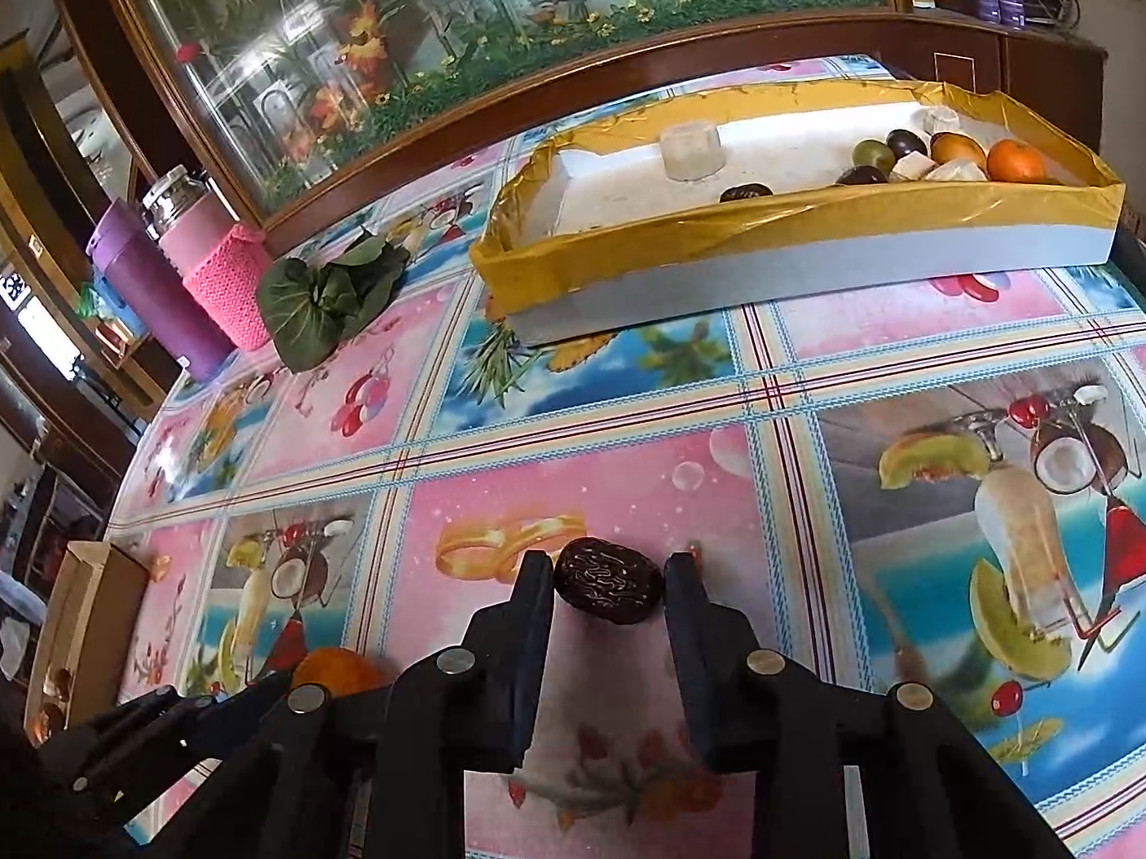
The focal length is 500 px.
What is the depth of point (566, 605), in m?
0.136
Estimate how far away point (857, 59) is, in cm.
29.6
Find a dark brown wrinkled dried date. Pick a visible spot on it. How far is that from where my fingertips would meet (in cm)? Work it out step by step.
Where the fingertips would meet: pixel (607, 572), depth: about 12.9 cm
Dark brown wrinkled dried date: pixel (609, 591), depth: about 12.4 cm
Ahead = object depth - fingertip depth = 12.4 - 12.9 = -0.5 cm
Right of the fingertips: about 0.0 cm
Down from the fingertips: about 0.4 cm
Straight-line distance = sqrt(ahead^2 + right^2 + down^2) = sqrt((-0.5)^2 + 0.0^2 + 0.4^2) = 0.6 cm
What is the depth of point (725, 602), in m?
0.122
